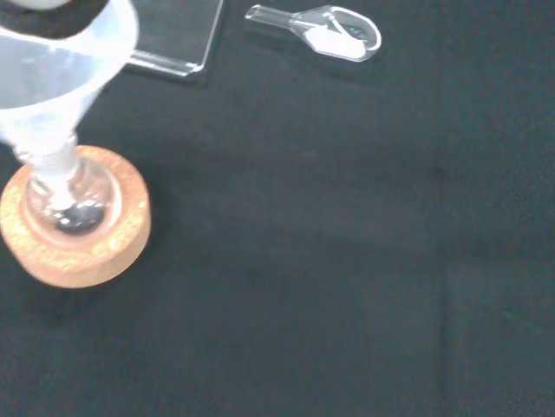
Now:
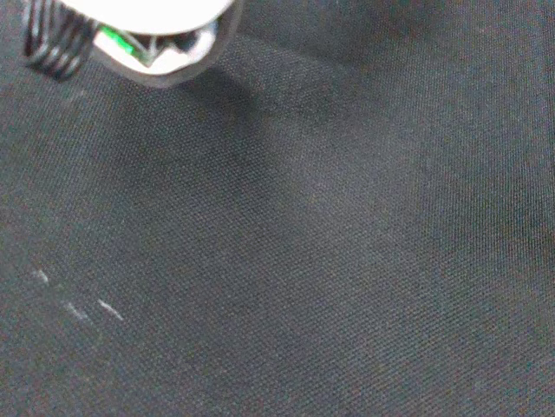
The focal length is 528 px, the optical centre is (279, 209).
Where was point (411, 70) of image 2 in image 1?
[394, 85]
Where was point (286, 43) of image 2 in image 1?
[352, 78]
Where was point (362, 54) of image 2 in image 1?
[377, 81]
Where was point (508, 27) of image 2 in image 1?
[429, 69]
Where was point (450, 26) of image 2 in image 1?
[407, 70]
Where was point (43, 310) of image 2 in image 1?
[296, 154]
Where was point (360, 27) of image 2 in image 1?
[376, 72]
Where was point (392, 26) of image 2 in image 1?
[387, 71]
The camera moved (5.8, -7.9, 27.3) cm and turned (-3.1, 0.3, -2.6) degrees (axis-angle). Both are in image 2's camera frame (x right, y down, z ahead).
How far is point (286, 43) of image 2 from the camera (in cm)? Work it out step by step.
Same point in image 1: (352, 78)
Lens distortion: small
With the camera's turn undone = (352, 78) rotated by (3.1, -0.3, 2.6) degrees = (357, 51)
Parallax in x = 357 − 286 = 71 px
Pixels from centre = 357 − 279 = 78 px
Depth = (focal length × move right − pixels from centre × move ahead) / parallax = (528 × 5.8 − 78 × 27.3) / 71 = (3062.4 − 2129.4) / 71 = 933 / 71 = 13.1 cm
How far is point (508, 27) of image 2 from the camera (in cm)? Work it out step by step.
Same point in image 1: (429, 69)
Lens distortion: small
With the camera's turn undone = (429, 69) rotated by (3.1, -0.3, 2.6) degrees = (435, 45)
Parallax in x = 435 − 508 = -73 px
Pixels from centre = 435 − 279 = 156 px
Depth = (focal length × move right − pixels from centre × move ahead) / parallax = (528 × 5.8 − 156 × 27.3) / (-73) = (3062.4 − 4258.8) / (-73) = -1196.4 / (-73) = 16.4 cm
